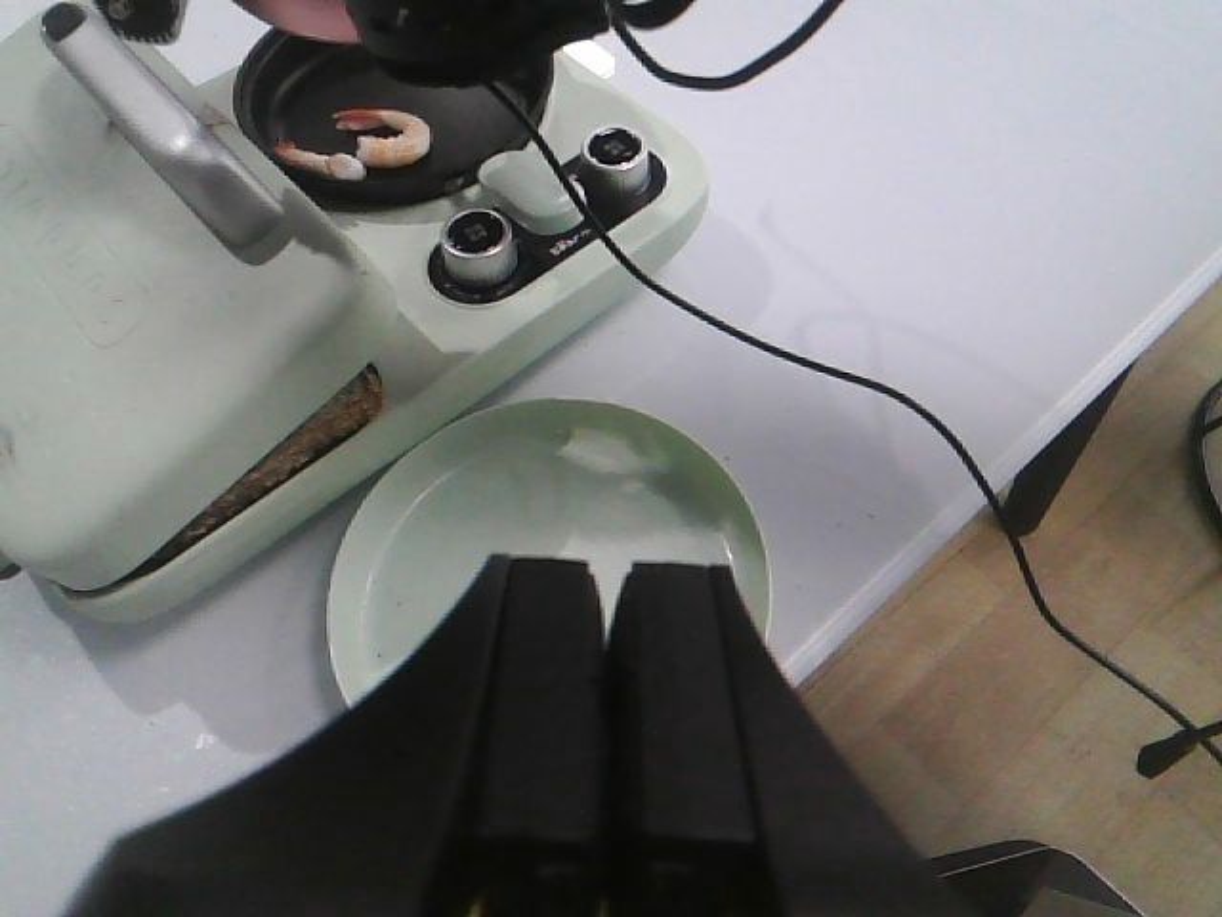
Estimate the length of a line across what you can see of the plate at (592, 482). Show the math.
True size ~ 17.8 cm
Edge pixels: (335, 570), (745, 499)
Size in the image = sqrt((745 - 335)**2 + (570 - 499)**2) = 416 px
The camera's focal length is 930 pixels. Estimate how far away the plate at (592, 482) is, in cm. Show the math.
Distance from the camera = focal length * true size / size in the image = 930 * 17.8 / 416 = 39.8 cm
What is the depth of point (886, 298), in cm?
49.4
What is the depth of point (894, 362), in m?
0.471
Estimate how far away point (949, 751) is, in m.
1.138
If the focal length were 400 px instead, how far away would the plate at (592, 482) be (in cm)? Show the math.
Distance from the camera = focal length * true size / size in the image = 400 * 17.8 / 416 = 17.1 cm
